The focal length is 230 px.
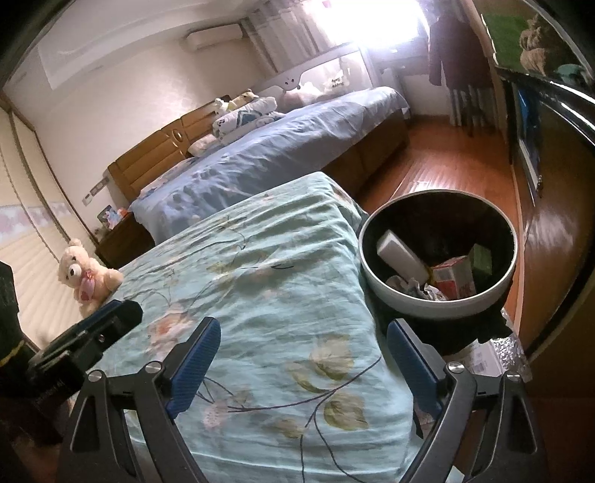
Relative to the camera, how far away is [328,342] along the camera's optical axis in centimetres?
17.4

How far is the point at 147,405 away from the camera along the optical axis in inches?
1.84

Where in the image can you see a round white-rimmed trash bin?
(440, 300)

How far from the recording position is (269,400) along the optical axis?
0.150 m

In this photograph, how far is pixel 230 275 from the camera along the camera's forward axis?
0.300 metres

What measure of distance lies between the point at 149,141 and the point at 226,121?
1.048 m

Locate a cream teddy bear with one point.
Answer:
(86,276)

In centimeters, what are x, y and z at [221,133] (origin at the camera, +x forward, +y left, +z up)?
(170.8, 62.7, 90.2)

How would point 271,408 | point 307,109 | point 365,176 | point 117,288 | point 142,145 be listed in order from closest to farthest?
point 271,408 < point 117,288 < point 365,176 < point 307,109 < point 142,145

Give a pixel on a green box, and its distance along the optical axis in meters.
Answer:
(481, 259), 0.234 meters

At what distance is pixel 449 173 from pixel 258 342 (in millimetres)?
1385

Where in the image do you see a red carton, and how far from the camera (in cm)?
(454, 278), 22.2 cm

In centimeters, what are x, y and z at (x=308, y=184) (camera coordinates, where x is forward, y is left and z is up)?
(41.6, -2.1, 10.4)

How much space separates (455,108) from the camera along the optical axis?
4.948 feet

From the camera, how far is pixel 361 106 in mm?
1095

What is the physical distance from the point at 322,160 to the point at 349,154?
22.7 cm

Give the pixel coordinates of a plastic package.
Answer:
(485, 354)

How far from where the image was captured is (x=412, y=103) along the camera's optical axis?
1.898m

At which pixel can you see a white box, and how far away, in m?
(400, 256), 0.268 m

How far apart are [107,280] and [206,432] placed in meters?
0.575

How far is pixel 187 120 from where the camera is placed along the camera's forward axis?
2.176 metres

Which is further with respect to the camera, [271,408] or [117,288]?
[117,288]
